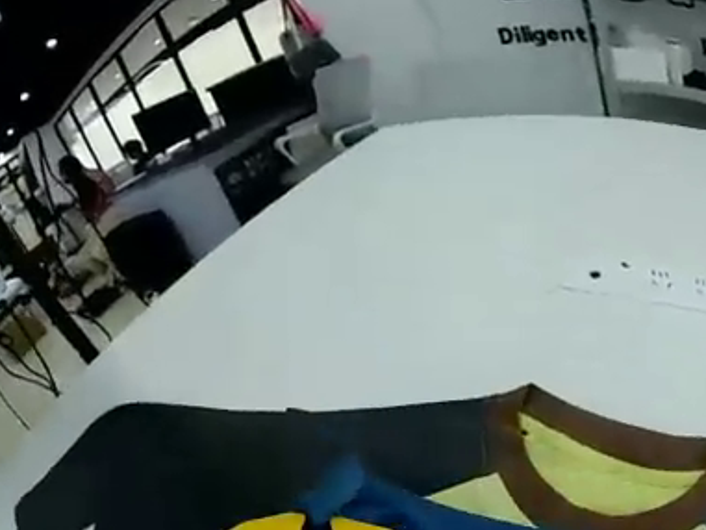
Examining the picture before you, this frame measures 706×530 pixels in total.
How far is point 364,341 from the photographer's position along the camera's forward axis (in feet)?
0.920

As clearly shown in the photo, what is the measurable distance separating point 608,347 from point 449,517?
0.493ft

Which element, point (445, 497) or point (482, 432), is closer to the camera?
point (445, 497)

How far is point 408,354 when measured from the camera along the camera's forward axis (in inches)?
10.07

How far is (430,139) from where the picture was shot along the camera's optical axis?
72.4 cm

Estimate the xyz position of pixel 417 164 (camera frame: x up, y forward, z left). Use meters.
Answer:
(0.164, 0.610, -0.105)

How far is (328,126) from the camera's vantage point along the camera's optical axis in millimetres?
2092

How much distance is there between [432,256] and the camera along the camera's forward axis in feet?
1.167

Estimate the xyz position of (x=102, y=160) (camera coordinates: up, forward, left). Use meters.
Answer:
(1.746, 4.844, 3.615)

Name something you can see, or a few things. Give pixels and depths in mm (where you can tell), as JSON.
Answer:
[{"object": "white power strip", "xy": [695, 291]}, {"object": "grey sleeve", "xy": [195, 467], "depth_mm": 211}, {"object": "brown collar", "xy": [603, 495], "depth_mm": 130}]

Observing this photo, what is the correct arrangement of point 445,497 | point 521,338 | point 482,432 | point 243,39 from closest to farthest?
point 445,497, point 482,432, point 521,338, point 243,39

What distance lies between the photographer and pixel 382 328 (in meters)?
0.288

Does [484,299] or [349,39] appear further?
[349,39]

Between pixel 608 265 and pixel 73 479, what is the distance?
47.5 centimetres

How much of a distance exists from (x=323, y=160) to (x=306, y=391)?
77.07 inches

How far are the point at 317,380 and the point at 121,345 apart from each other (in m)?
0.282

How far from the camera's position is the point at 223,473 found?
203mm

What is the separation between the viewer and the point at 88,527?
181 millimetres
